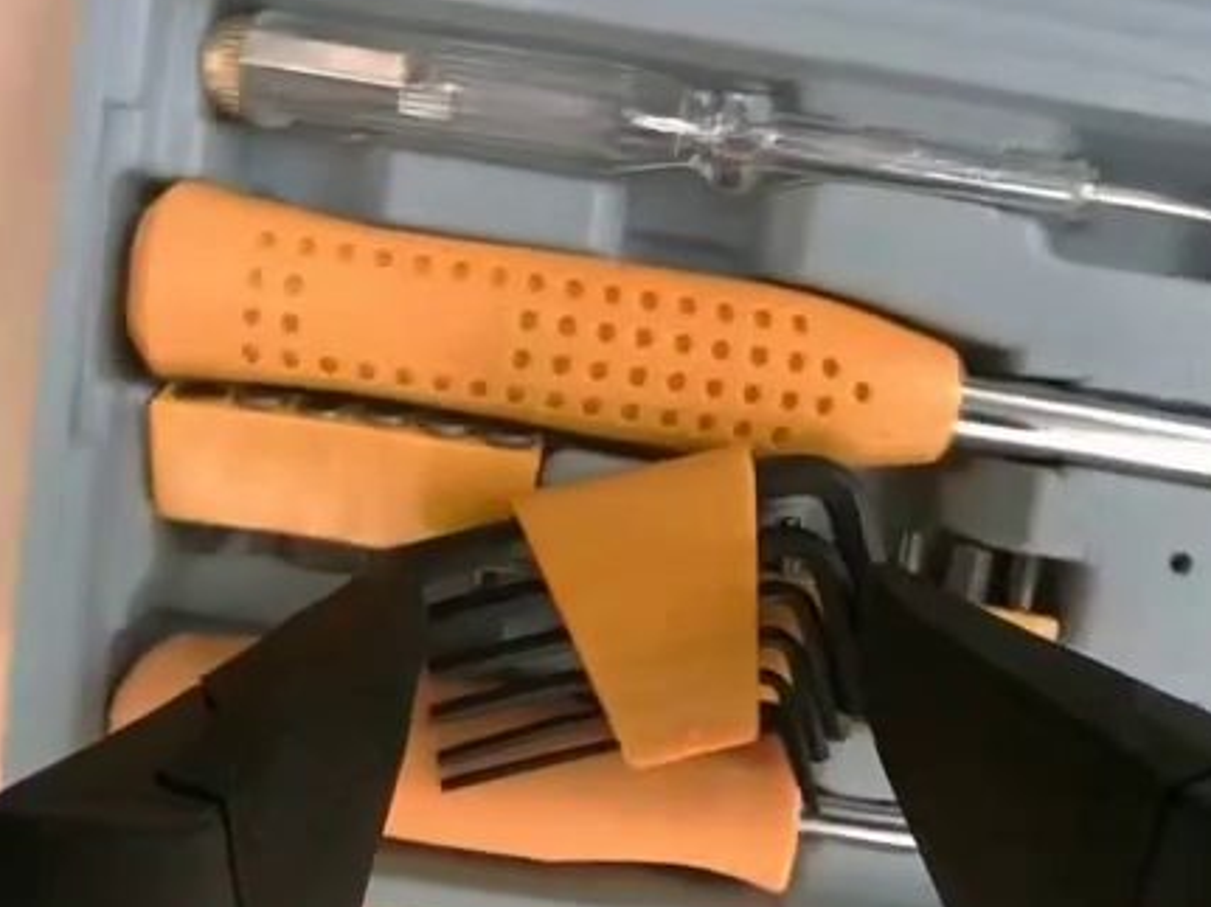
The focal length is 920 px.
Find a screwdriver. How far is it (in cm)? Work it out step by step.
Location: (467, 96)
Edge pixels: (735, 189), (749, 92)
Span in pixels = √((749 − 735)² + (189 − 92)²) = 98 px
Real span ≈ 1.2 cm
Depth = focal length × real span ÷ span in pixels = 920 × 1.2 ÷ 98 = 11.3 cm
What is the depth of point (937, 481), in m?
0.120
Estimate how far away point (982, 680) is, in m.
0.080
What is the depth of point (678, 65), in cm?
11.2
